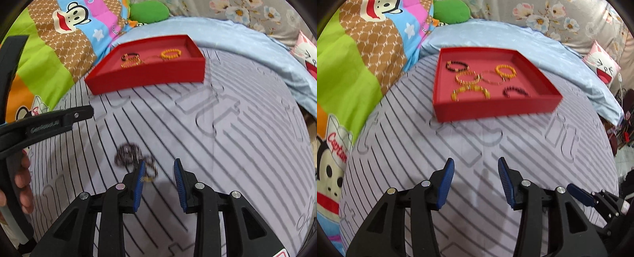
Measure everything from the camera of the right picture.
how far away is the shallow red tray at x=491, y=113 from the camera in this shot
(Unit: centimetres) Leave out the unit. 19.8
how far away is the grey striped bedsheet at x=400, y=150 from the camera in this shot
(Unit: centimetres) Leave out the unit. 16.3
how far away is the spot at x=525, y=45 from the camera in this shot
(Unit: centimetres) Leave out the unit. 43.4
how far away is the spot at x=509, y=213 from the camera in this shot
(Unit: centimetres) Leave out the unit. 12.8
how far away is the spot at x=394, y=135 from the camera in this shot
(Unit: centimetres) Leave out the unit. 17.6
